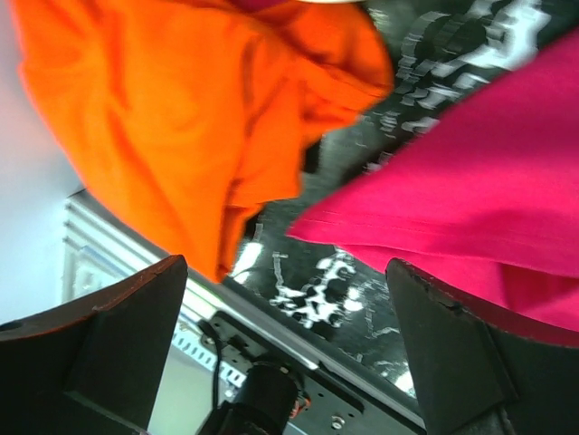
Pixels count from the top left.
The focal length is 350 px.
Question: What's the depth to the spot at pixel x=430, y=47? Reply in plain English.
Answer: Close to 211 mm.

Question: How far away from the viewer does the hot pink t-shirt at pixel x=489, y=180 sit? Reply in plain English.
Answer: The camera is 191 mm from the hot pink t-shirt at pixel x=489, y=180.

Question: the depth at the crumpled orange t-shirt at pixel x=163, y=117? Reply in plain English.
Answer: About 226 mm.

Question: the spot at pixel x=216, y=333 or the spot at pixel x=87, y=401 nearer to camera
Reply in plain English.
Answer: The spot at pixel x=87, y=401, by the look of it.

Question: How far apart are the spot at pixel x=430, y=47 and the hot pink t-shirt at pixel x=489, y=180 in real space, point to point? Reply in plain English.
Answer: About 88 mm.

